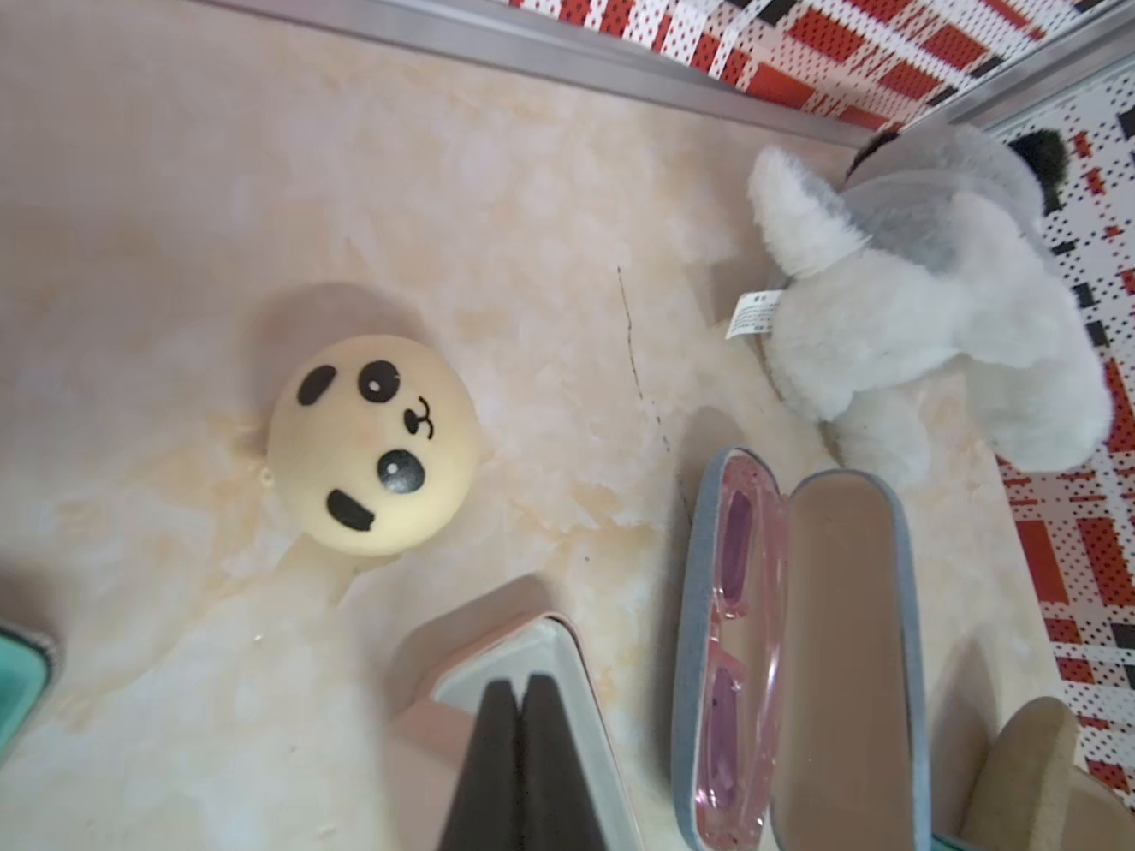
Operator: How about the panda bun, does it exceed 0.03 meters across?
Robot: yes
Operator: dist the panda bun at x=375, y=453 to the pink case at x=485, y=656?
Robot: approx. 0.092 meters
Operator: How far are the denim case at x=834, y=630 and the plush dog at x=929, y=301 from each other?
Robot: approx. 0.142 meters
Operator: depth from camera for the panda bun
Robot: approx. 0.170 meters
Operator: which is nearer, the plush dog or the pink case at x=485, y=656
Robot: the pink case
